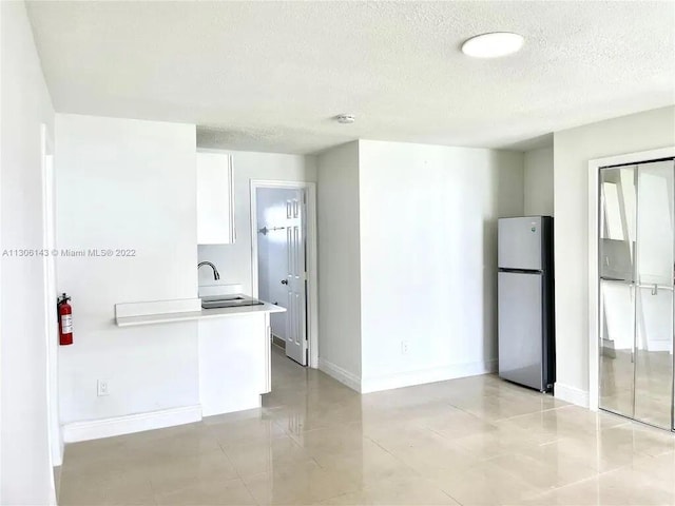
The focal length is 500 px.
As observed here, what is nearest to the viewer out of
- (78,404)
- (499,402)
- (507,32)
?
(507,32)

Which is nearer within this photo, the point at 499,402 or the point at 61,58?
the point at 61,58

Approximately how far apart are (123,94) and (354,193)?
7.32 feet

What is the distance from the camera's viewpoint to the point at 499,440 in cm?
352

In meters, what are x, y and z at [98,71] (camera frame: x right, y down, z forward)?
(-1.26, -0.96, 2.62)

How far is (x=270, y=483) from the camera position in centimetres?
293

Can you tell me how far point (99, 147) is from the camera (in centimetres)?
361

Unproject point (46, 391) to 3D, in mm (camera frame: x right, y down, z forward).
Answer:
(-1389, 663, 2369)

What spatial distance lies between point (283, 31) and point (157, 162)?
6.68ft

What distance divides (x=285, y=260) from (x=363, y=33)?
4.08m

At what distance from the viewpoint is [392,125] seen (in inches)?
158

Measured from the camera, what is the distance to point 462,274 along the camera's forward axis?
511cm

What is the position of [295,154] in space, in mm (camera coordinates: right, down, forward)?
(-447, -1058, 5316)

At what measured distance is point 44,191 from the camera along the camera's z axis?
2658 millimetres

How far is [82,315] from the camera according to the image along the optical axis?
3562mm

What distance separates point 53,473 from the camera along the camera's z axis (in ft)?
9.05

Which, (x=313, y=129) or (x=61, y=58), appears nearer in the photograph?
(x=61, y=58)

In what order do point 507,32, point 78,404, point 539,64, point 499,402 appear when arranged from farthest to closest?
point 499,402 > point 78,404 > point 539,64 > point 507,32

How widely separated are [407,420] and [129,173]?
287 cm

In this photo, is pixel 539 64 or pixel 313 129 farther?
pixel 313 129

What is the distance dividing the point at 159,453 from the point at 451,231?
331 cm

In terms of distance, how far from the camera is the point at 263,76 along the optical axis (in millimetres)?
2711

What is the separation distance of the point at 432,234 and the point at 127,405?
3103 mm
